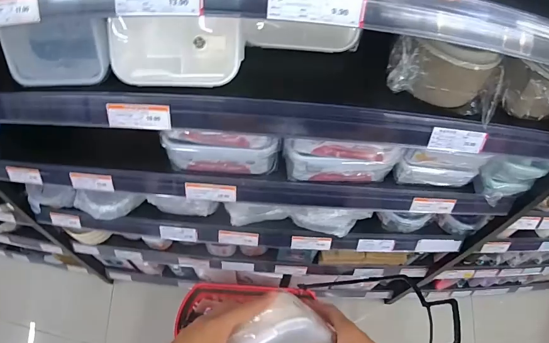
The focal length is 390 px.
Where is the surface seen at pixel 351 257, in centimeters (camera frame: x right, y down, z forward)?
(22.2, 24.8, 108.2)

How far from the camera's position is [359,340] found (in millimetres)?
466

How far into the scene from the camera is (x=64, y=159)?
2.891ft

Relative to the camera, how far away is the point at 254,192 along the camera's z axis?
2.372 ft

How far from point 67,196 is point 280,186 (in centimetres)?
54.5

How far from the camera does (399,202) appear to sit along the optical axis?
0.72 metres

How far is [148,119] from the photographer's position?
521 mm

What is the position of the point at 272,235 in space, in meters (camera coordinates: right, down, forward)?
(-0.006, 0.157, 0.933)

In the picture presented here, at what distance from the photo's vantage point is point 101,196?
861mm

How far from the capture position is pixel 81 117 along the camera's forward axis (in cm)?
52.1

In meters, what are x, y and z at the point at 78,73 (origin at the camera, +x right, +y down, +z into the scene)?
(-0.289, -0.143, 0.502)

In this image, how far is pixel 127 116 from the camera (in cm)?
51.9

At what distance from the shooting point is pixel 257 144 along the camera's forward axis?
623 millimetres
